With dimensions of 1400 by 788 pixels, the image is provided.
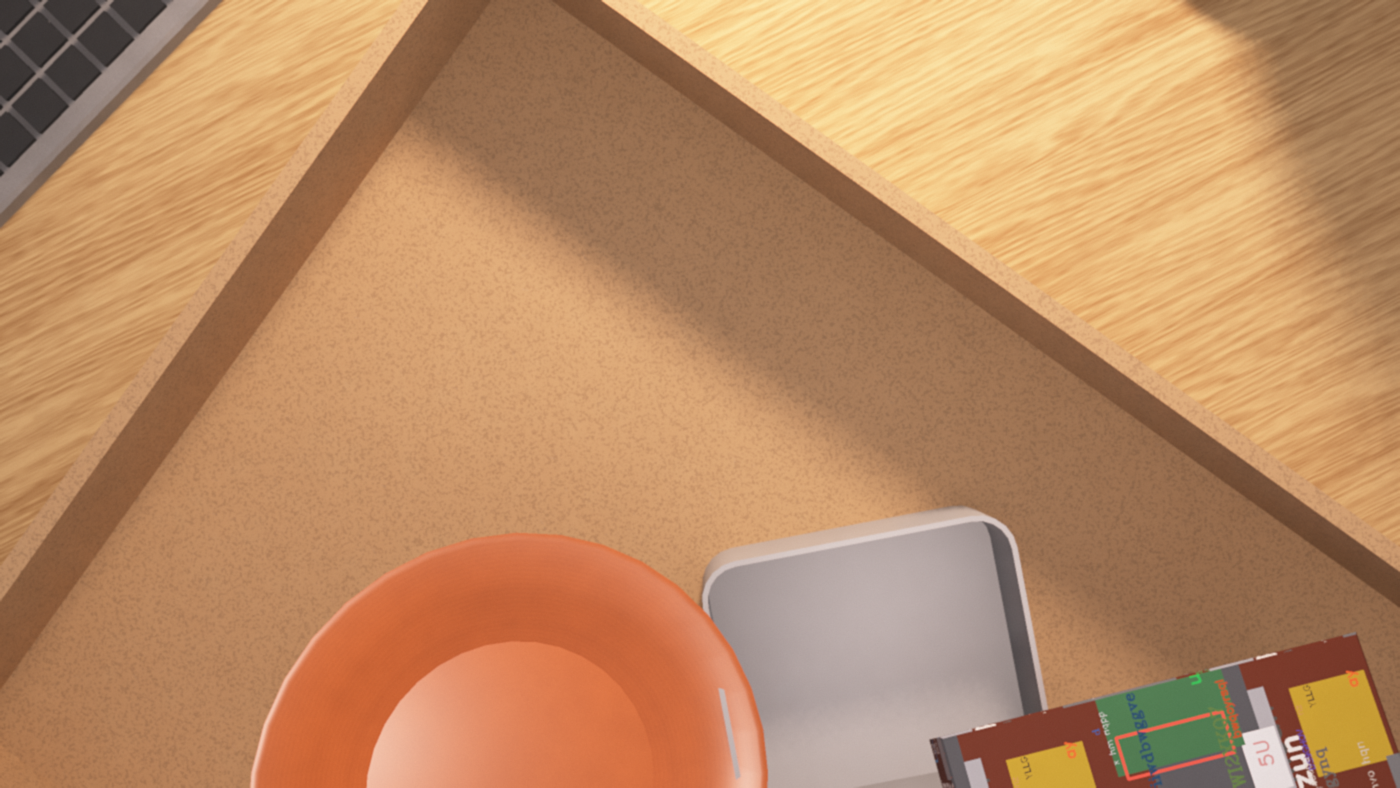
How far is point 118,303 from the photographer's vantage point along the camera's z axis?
0.621m

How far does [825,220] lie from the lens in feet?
2.026

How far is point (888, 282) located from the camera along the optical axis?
61.8 centimetres

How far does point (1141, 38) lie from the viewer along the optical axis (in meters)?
0.620

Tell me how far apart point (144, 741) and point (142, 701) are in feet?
0.055

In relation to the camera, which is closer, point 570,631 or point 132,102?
point 570,631

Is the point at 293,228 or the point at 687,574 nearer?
the point at 293,228

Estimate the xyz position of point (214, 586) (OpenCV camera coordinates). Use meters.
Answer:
(-0.202, 0.080, 0.619)

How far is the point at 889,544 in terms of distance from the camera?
0.616 metres

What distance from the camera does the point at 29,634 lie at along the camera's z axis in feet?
1.987

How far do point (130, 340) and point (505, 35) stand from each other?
202 mm

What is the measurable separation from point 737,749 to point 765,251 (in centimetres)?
20.2

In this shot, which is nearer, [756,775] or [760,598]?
[756,775]

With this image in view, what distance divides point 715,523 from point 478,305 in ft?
0.439

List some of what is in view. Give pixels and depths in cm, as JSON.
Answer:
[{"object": "tray", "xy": [876, 644], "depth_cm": 61.6}]

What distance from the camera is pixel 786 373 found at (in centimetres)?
61.8

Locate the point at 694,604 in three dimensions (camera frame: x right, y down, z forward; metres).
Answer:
(-0.002, 0.080, 0.569)

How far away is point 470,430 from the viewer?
0.618m
